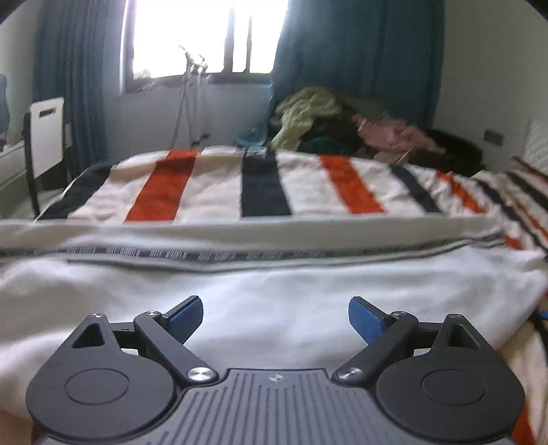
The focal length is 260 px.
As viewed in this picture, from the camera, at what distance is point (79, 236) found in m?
0.255

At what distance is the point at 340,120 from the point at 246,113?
0.639m

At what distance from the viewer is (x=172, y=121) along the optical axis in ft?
4.915

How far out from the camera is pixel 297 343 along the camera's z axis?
207mm

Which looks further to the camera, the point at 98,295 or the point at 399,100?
the point at 399,100

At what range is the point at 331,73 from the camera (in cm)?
144.9

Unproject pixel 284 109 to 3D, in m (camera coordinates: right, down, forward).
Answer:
(0.035, -0.789, 1.420)

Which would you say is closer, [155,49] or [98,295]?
[98,295]

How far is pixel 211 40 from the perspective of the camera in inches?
54.31

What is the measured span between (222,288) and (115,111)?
181.4 centimetres

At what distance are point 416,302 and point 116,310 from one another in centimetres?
30.9

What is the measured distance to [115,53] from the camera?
1.135 m

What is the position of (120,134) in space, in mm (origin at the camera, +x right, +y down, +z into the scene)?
(-1115, -744, 1452)

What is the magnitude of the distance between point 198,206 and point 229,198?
0.065 m

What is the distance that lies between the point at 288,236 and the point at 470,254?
1.029 ft

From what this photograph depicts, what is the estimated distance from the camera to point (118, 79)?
125.2 centimetres

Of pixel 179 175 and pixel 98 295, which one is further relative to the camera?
pixel 179 175

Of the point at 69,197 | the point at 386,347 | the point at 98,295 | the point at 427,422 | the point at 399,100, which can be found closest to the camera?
the point at 427,422

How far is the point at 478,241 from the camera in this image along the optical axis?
402mm

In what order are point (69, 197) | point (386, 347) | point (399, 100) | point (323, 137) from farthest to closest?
point (399, 100) → point (323, 137) → point (69, 197) → point (386, 347)

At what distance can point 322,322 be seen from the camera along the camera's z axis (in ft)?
0.746

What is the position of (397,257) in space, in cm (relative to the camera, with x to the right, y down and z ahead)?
(16.0, 2.4, 31.9)

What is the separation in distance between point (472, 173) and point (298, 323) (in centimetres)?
160.1
